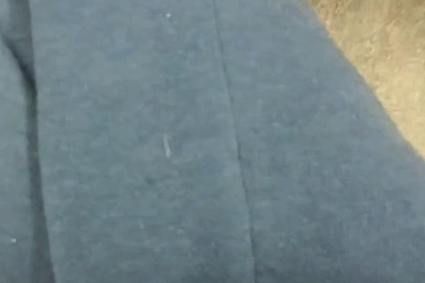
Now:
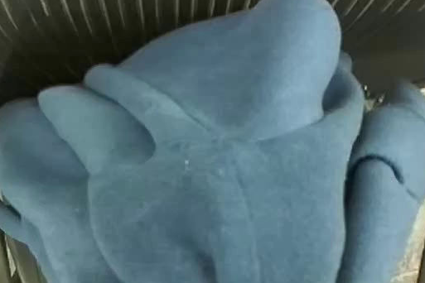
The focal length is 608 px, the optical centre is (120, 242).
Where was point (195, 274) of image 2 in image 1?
moved
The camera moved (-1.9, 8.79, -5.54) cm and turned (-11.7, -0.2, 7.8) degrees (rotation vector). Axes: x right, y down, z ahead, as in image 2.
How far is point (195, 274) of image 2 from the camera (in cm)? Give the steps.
Match in image 1: it moved, so can't triangulate
Depth by eye ≈ 13.3 cm
